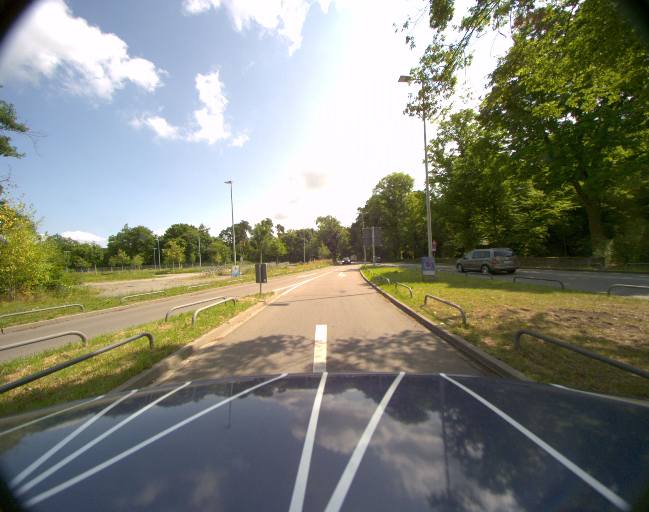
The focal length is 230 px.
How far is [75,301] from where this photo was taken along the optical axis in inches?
442

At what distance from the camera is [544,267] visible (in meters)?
18.7

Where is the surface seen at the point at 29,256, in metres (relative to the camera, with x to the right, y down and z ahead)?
(-13.75, -0.09, 10.56)

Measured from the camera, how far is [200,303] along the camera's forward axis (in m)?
9.45

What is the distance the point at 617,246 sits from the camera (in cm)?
1547

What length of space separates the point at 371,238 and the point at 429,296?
19784 millimetres

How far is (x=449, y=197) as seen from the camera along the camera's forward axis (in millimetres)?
27296

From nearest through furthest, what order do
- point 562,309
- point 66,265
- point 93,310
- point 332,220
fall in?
point 562,309, point 93,310, point 66,265, point 332,220

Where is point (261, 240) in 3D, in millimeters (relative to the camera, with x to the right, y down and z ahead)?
(-7900, -2161, 27859)

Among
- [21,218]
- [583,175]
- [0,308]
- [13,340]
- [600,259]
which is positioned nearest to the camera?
[13,340]

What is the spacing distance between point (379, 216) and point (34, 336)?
57499 mm

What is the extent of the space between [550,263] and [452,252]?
1895cm

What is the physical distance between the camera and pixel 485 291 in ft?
27.0

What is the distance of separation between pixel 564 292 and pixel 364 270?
16.9 meters

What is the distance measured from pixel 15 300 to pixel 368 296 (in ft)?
52.2

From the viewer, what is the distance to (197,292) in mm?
12378

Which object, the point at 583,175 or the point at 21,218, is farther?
the point at 583,175

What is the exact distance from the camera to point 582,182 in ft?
56.4

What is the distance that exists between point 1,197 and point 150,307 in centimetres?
1129

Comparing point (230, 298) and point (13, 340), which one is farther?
point (230, 298)

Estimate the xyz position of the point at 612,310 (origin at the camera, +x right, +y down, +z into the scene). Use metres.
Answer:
(6.45, 1.16, 5.12)

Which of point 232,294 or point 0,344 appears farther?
point 232,294

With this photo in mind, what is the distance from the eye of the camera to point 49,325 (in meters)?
6.88
